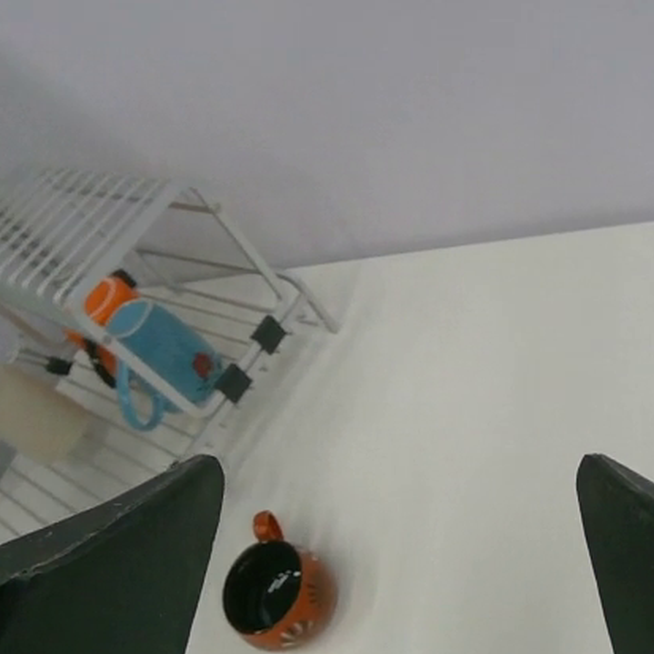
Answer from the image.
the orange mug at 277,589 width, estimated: 0.086 m
